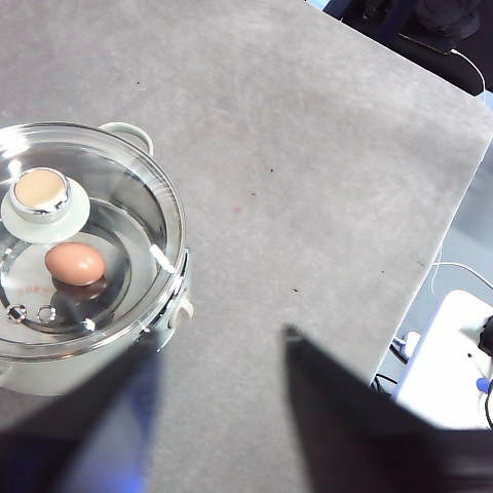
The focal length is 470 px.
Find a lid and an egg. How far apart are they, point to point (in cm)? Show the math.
Lid: at (64, 182), depth ≈ 38.0 cm
Egg: at (75, 264), depth ≈ 48.4 cm
Gap across the image ≈ 7.5 cm
Depth gap = 48.4 - 38.0 = 10.4 cm
Distance = sqrt(gap across the image^2 + depth gap^2) = sqrt(7.5^2 + 10.4^2) = 12.8 cm
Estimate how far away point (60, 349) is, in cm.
37.1
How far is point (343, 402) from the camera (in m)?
0.087
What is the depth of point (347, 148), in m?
0.700
